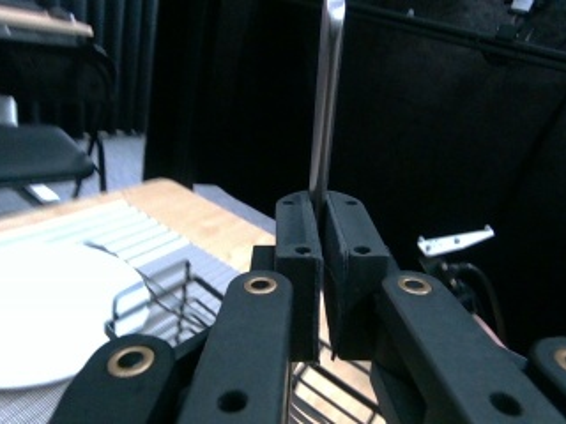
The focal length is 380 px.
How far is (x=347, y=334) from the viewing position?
81mm

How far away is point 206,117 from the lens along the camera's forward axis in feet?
5.043

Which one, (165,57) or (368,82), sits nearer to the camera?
(368,82)

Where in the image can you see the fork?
[326, 98]

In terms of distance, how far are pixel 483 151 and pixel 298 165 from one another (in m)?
0.631

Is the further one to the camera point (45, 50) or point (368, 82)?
point (368, 82)

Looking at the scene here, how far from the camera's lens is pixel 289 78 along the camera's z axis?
55.11 inches

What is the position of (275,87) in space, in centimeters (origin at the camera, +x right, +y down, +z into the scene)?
(-3.0, -47.0, 143.8)

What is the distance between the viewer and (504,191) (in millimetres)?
1127

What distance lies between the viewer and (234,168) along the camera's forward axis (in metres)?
1.637

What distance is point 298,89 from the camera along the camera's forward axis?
1.391 meters

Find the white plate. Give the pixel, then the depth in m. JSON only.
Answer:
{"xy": [11, 310], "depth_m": 0.379}

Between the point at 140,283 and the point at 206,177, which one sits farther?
the point at 206,177

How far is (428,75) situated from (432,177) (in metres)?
0.314

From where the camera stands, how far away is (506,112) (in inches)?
42.46

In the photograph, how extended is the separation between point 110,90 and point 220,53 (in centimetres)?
56.8

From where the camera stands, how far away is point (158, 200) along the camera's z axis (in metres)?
0.662

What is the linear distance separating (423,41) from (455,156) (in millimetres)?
358

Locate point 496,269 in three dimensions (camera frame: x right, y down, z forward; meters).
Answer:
(0.659, 0.178, 1.187)
